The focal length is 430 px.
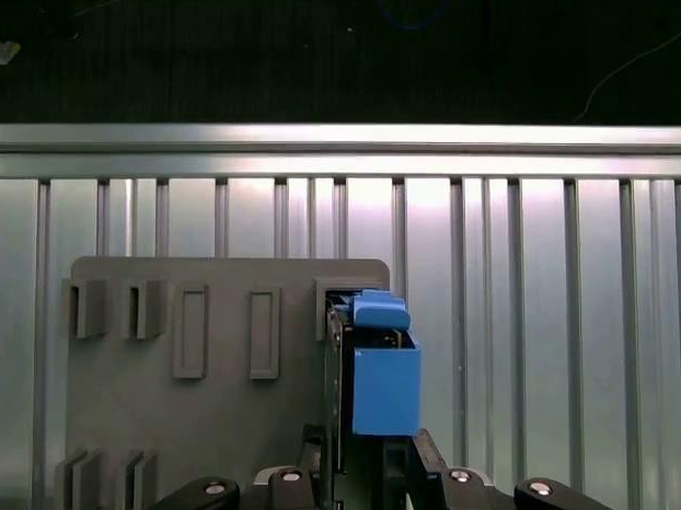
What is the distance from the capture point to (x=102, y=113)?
109.2 centimetres

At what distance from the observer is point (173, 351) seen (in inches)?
10.58

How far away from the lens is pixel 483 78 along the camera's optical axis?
3.725 ft

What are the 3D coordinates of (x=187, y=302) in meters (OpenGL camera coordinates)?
(-0.096, -0.030, -0.271)

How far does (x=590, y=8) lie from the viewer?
116.3 cm

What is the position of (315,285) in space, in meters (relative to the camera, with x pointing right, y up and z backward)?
(-0.016, -0.019, -0.280)

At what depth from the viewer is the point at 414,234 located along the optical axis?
29.4 cm

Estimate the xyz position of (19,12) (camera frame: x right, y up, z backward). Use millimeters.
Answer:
(-814, 614, -1088)

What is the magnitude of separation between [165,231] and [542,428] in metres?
0.287

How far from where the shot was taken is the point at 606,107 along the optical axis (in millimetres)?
1151

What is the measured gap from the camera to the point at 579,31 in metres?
1.158

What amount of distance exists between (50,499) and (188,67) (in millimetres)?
1065

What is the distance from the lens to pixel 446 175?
0.296 meters

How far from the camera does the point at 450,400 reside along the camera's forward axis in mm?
290

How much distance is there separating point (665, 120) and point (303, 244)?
1301mm

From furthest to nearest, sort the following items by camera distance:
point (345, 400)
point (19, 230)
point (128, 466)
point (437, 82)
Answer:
1. point (437, 82)
2. point (19, 230)
3. point (128, 466)
4. point (345, 400)

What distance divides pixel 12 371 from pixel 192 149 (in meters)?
0.188

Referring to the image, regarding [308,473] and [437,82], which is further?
[437,82]

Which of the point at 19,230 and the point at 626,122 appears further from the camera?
the point at 626,122

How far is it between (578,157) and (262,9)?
3.495ft

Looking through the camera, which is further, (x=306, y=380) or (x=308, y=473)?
(x=306, y=380)

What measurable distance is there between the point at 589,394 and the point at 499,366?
0.216 feet

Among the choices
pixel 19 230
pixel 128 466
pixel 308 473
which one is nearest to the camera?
pixel 308 473
